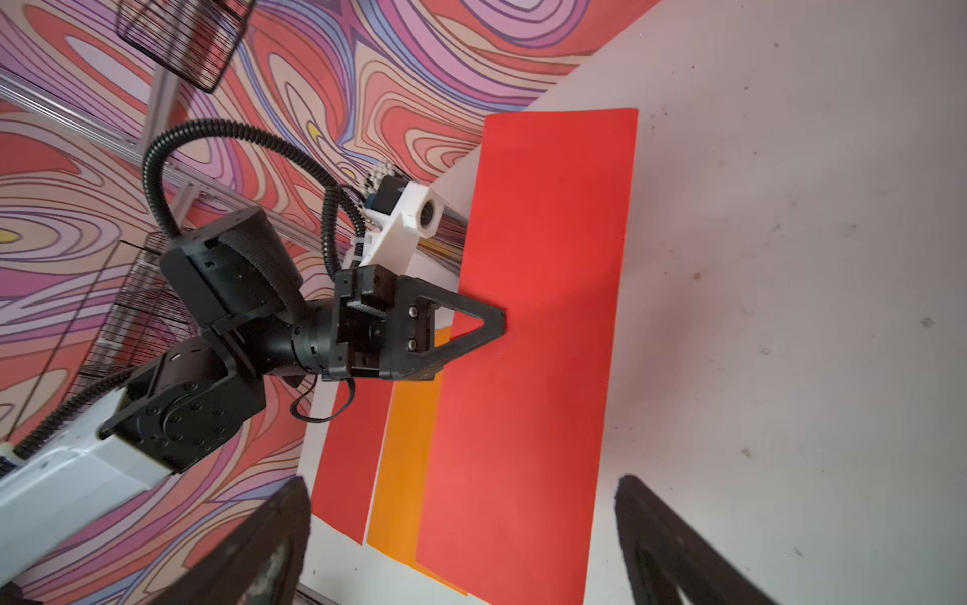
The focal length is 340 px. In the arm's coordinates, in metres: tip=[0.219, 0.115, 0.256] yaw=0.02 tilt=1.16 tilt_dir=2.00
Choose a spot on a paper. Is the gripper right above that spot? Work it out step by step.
Paper: pixel (534, 341)
Going straight down, the gripper lands at: (693, 512)
Error right in the image ≈ -0.031 m
Error up in the image ≈ 0.088 m
Image right, in the arm's axes = (cos(yaw), sin(yaw)) = (cos(0.02), sin(0.02)) = (1.000, 0.020)
Image up, in the arm's axes = (-sin(yaw), cos(yaw)) = (-0.020, 1.000)
Move = error right * image right + error up * image up = -0.031 * (1.000, 0.020) + 0.088 * (-0.020, 1.000) = (-0.033, 0.087) m
Goal = tip + move = (0.219, 0.115) + (-0.033, 0.087) = (0.186, 0.202) m
Distance to move = sqrt((-0.033)^2 + 0.087^2) = 0.093 m
Lined up (within 0.02 m)? 0.093 >= 0.02, so no
